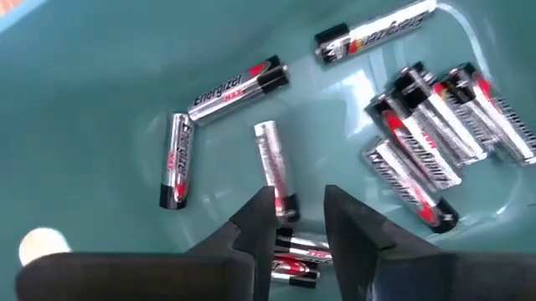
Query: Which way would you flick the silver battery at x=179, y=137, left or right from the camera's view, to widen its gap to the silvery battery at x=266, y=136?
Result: Left
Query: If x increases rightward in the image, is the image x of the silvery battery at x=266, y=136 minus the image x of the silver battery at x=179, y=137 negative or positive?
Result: Positive
